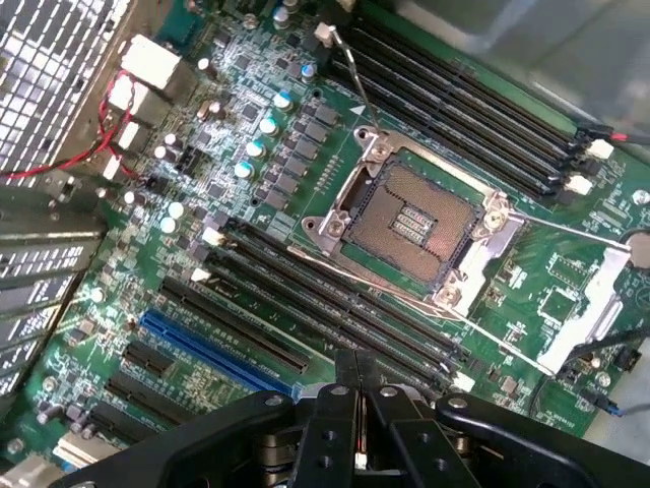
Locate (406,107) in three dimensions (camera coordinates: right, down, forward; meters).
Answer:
(0.043, -0.074, 0.209)

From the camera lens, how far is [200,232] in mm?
217

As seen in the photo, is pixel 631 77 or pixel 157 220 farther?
pixel 157 220

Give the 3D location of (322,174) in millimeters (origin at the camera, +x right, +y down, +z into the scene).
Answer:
(-1, -40, 214)

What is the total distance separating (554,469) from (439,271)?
136 mm

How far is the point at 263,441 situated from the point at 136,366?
6.09 inches

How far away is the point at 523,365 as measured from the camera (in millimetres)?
216

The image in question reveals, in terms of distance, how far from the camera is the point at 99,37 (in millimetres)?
169

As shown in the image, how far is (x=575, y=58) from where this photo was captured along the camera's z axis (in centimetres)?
17.5

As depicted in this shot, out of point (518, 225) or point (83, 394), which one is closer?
point (518, 225)

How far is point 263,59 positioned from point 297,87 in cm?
2.3

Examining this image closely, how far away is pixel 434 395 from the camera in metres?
0.209

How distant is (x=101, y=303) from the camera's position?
0.722ft

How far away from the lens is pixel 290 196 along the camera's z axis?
0.703ft

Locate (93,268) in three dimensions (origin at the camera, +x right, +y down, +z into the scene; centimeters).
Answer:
(-12.7, 1.1, 22.0)

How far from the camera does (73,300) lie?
220 millimetres

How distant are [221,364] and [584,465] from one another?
0.172 meters

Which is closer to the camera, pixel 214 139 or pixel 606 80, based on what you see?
pixel 606 80

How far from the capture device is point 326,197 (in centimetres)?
21.4

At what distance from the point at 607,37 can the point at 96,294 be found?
0.268m
